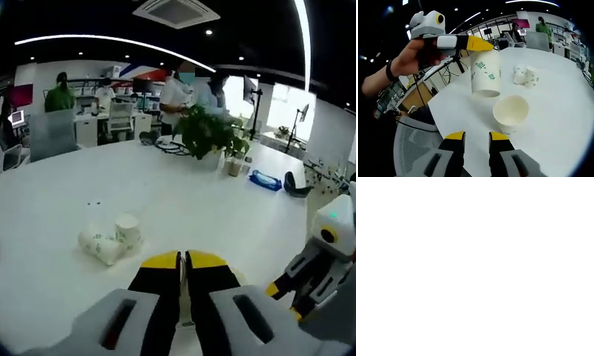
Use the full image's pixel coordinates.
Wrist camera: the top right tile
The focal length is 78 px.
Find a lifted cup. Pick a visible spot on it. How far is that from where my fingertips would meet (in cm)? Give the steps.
Where the fingertips would meet: pixel (483, 125), depth ≈ 12.8 cm
Lifted cup: pixel (486, 78), depth ≈ 12.4 cm
Ahead = object depth - fingertip depth = 12.4 - 12.8 = -0.4 cm
Right of the fingertips ≈ 0.4 cm
Down from the fingertips ≈ -8.1 cm
Total distance = √(ahead² + right² + down²) = √((-0.4)² + 0.4² + (-8.1)²) = 8.1 cm
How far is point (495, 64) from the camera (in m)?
0.128
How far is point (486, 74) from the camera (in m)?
0.125
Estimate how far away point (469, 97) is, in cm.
35.9
